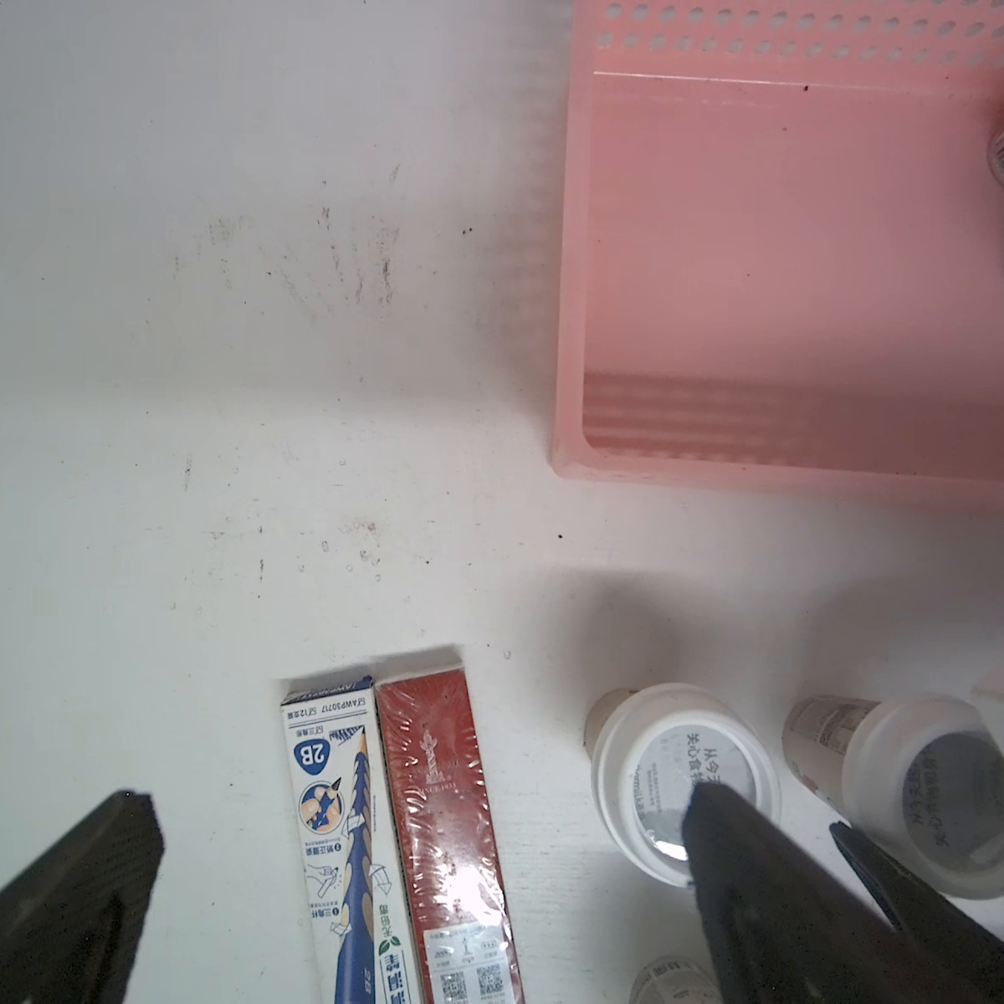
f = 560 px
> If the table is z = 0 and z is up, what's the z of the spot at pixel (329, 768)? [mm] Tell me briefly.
Its height is 17 millimetres.
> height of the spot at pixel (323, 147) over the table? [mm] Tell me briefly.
Its height is 0 millimetres.
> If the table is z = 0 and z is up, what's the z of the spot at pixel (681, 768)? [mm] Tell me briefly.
Its height is 72 millimetres.
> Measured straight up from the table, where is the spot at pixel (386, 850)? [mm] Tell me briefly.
Its height is 18 millimetres.
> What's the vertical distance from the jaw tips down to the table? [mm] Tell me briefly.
I'd estimate 209 millimetres.
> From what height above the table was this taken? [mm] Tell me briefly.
The camera is at 310 millimetres.
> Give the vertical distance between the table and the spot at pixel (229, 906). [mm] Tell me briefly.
Its height is 0 millimetres.
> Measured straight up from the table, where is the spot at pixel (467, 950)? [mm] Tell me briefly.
It's 16 millimetres up.
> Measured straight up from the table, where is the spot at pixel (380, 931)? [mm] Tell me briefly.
It's 18 millimetres up.
